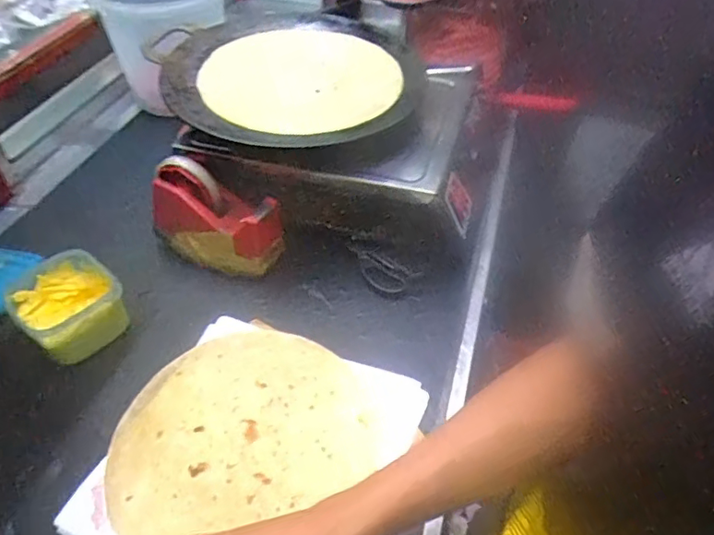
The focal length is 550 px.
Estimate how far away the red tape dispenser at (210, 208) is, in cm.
65.8
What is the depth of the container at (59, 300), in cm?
60.1
